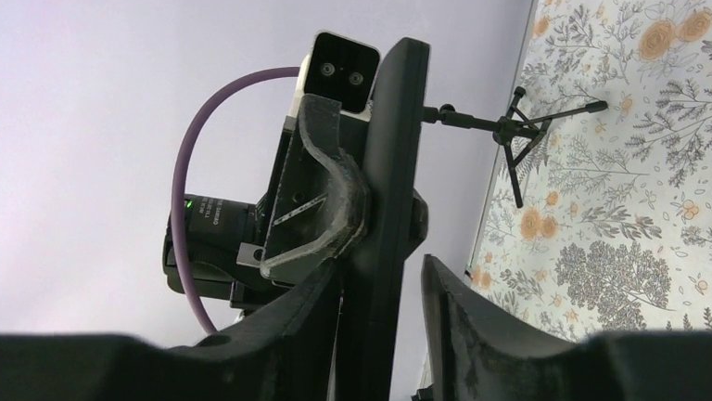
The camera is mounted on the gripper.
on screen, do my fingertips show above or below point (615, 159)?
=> The fingertips appear below point (615, 159) in the camera image.
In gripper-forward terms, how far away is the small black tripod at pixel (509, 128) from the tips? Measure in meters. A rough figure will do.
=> The small black tripod at pixel (509, 128) is 0.36 m ahead.
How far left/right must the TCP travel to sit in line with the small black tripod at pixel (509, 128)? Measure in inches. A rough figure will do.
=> My estimate is 7 in right.
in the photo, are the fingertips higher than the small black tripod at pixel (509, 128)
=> No.
